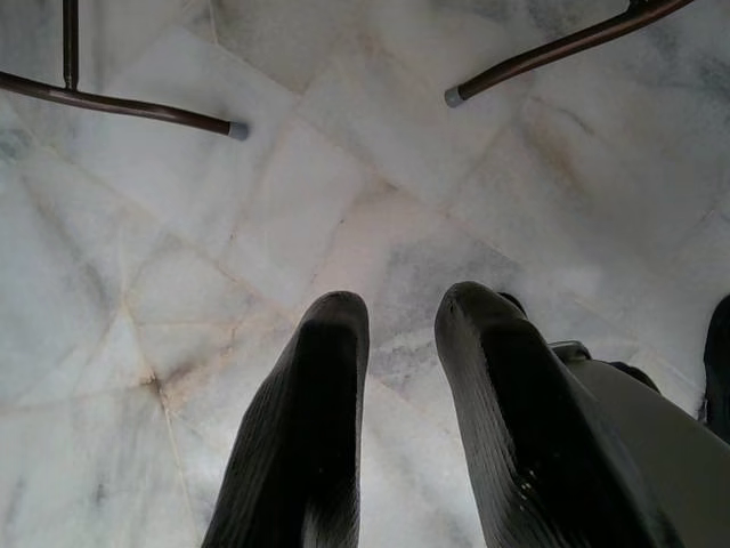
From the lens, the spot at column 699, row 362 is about 61 cm away.
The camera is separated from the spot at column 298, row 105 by 72 cm.
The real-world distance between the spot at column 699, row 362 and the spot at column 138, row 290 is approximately 83 cm.
